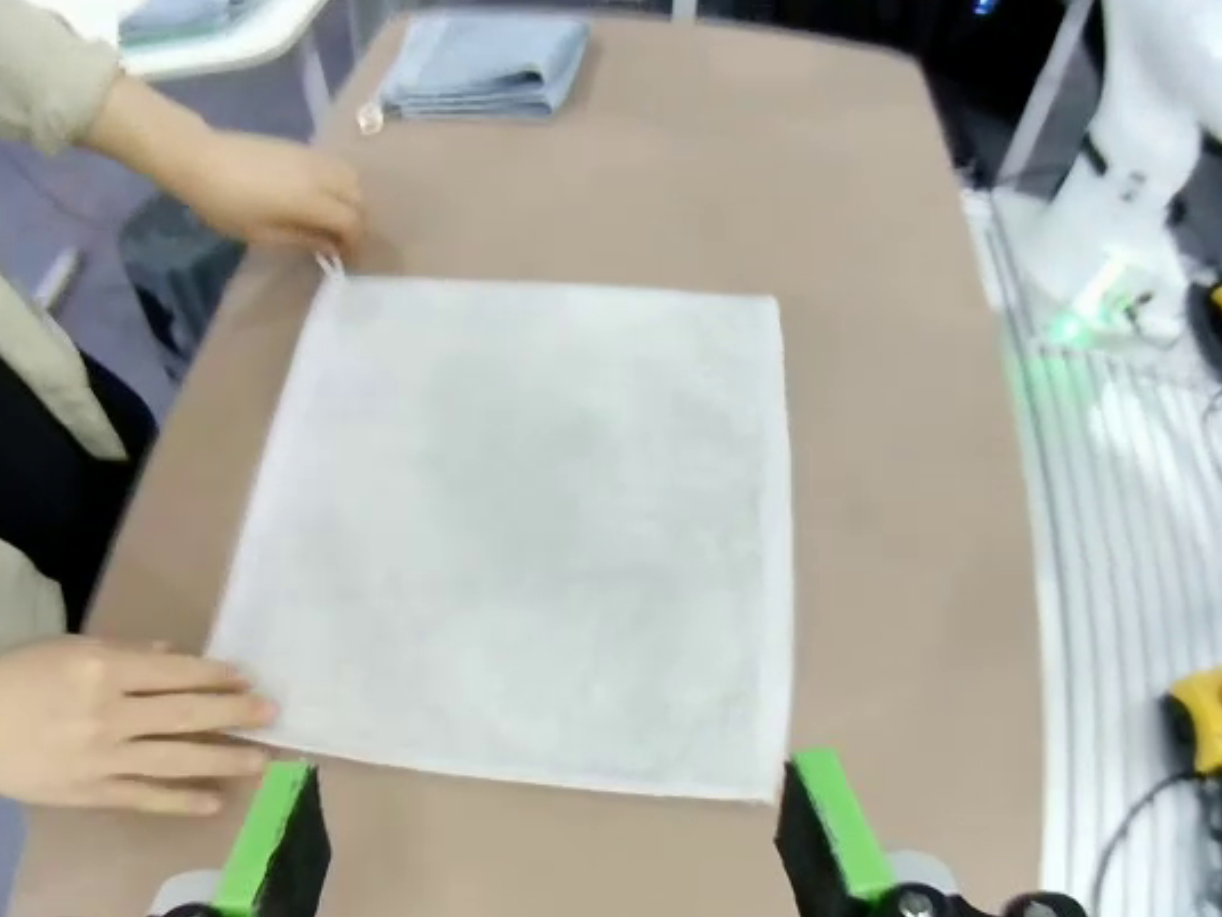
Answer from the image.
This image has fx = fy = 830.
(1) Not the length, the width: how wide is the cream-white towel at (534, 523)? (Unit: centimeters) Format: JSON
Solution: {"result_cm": 34.3}
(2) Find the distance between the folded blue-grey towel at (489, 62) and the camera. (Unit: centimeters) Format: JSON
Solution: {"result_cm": 69.8}
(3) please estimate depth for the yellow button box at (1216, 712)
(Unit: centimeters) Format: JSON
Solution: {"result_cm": 49.8}
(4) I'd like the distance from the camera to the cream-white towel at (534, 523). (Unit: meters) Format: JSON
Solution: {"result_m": 0.498}
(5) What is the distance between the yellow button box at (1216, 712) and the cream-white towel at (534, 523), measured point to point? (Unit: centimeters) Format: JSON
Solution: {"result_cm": 55.8}
